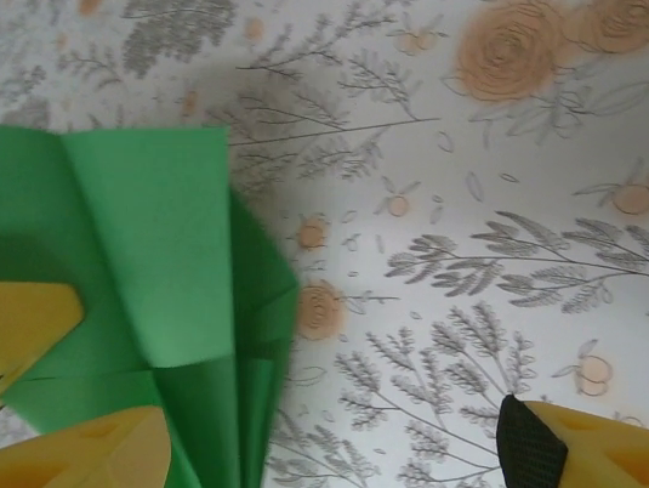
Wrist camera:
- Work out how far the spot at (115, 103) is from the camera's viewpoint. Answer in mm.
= 357
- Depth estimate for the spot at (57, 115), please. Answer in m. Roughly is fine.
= 0.41
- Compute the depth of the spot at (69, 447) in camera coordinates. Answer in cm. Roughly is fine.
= 7
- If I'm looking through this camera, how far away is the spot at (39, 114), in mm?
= 429
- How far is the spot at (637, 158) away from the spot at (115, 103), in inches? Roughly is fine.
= 13
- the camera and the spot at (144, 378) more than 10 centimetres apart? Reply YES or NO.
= YES
